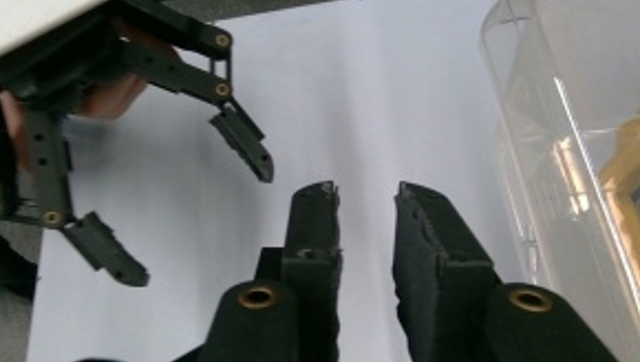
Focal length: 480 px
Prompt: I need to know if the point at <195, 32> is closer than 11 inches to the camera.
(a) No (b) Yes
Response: (b)

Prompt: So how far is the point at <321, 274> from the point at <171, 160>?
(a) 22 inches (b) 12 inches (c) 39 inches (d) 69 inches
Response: (b)

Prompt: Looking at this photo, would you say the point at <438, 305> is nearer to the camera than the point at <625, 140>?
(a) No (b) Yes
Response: (b)

